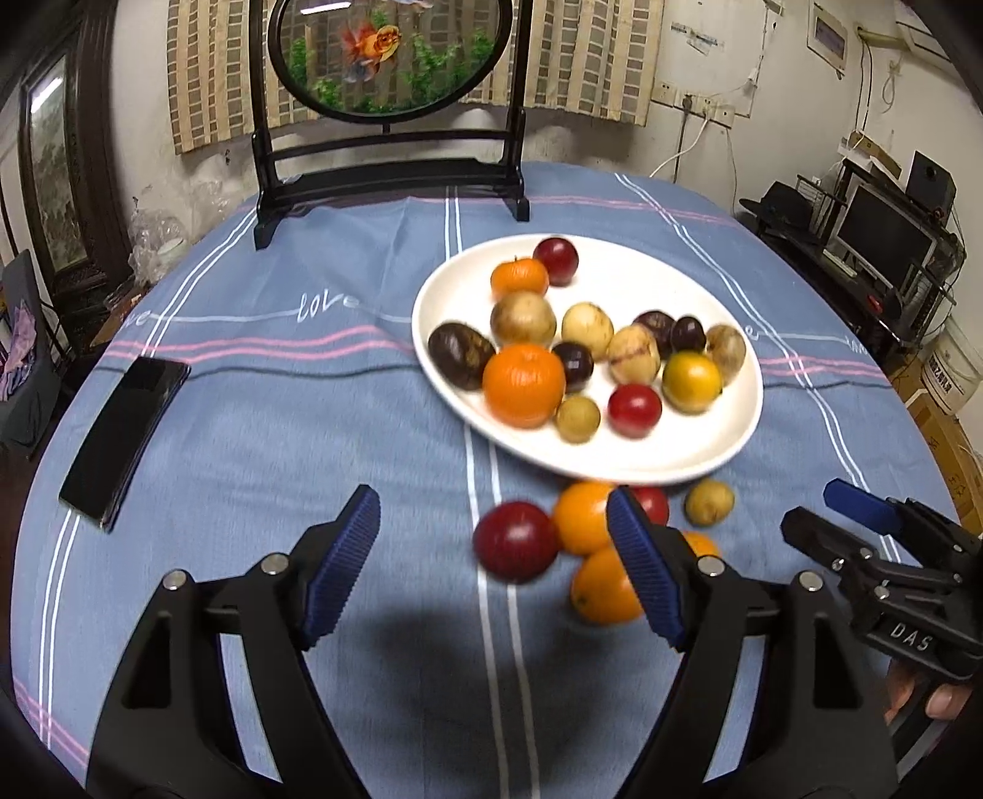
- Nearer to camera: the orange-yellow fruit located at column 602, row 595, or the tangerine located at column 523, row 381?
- the orange-yellow fruit
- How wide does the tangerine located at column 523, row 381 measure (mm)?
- 44 millimetres
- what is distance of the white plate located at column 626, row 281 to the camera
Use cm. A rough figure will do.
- 33 centimetres
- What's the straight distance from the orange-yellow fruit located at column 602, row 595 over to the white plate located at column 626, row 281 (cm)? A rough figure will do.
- 28 centimetres
